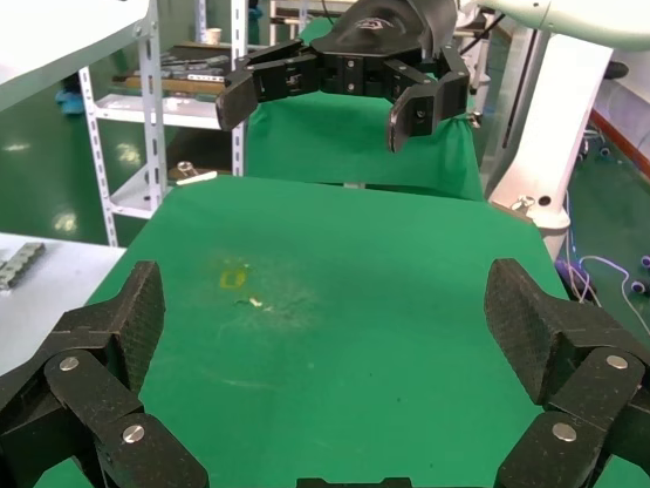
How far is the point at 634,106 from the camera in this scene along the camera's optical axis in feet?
10.805

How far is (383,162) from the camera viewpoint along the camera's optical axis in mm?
1390

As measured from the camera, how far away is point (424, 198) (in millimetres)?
873

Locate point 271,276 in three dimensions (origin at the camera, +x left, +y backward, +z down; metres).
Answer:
(0.071, -0.656, 0.042)

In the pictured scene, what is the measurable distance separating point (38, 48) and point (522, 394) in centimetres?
60.8

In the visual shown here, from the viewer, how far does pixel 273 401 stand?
1.613 ft

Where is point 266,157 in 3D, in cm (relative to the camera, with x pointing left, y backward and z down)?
(16.3, -139.0, -23.6)

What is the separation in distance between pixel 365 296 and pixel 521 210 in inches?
56.22

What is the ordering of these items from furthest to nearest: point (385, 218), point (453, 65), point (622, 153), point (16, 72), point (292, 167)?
point (622, 153) > point (292, 167) > point (385, 218) > point (16, 72) > point (453, 65)

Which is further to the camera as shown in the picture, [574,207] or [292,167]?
[574,207]

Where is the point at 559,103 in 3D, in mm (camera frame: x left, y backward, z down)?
(-754, -1703, -454)

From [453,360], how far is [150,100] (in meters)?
0.584

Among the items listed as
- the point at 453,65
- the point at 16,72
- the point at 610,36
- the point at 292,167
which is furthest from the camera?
the point at 292,167

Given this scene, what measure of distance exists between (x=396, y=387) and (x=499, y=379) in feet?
0.370

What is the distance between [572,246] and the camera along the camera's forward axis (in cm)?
241.5

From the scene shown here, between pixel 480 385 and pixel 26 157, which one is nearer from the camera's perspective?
pixel 480 385

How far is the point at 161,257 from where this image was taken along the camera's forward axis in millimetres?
666

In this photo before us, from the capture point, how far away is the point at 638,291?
219.1cm

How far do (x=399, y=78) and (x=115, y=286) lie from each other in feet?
1.464

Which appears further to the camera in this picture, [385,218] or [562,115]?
[562,115]

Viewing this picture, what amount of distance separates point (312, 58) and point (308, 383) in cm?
31.9

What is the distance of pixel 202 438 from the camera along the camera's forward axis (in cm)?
44.9

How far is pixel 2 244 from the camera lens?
82.6cm
